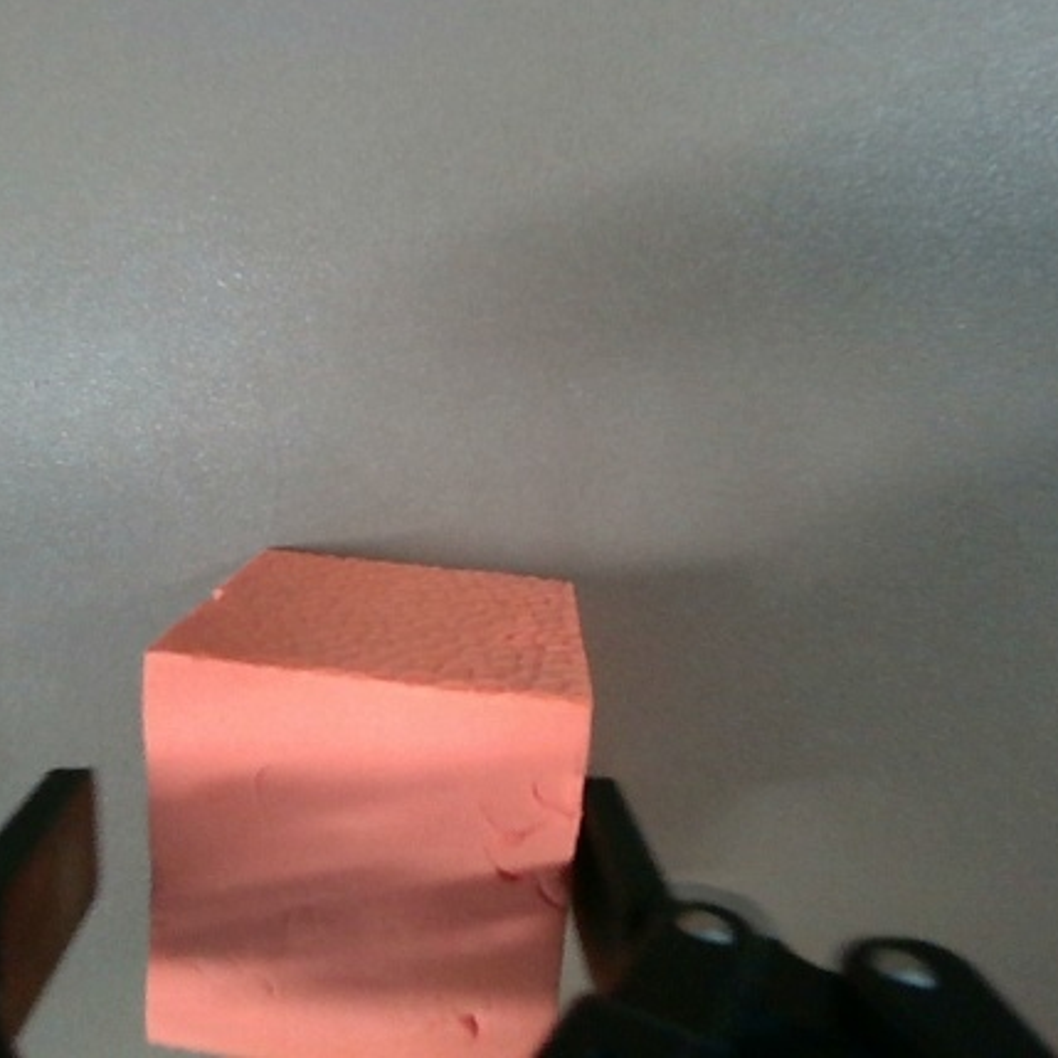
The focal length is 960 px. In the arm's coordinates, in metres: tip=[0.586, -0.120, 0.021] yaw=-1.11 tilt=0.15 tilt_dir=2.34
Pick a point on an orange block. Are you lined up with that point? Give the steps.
Orange block: at (366, 726)
Spot straight below the gripper: (332, 838)
Error right in the image ≈ 0.012 m
Error up in the image ≈ 0.034 m
Image right, in the arm's axes = (cos(yaw), sin(yaw)) = (cos(-1.11), sin(-1.11)) = (0.445, -0.896)
Image up, in the arm's axes = (-sin(yaw), cos(yaw)) = (0.896, 0.445)
Move = error right · image right + error up · image up = 0.012 · (0.445, -0.896) + 0.034 · (0.896, 0.445) = (0.036, 0.004) m
New position = tip + move = (0.586, -0.120) + (0.036, 0.004) = (0.622, -0.116) m
Length of the move = √(0.036² + 0.004²) = 0.036 m
Lined up (within 0.02 m)? 0.036 ≥ 0.02, so no
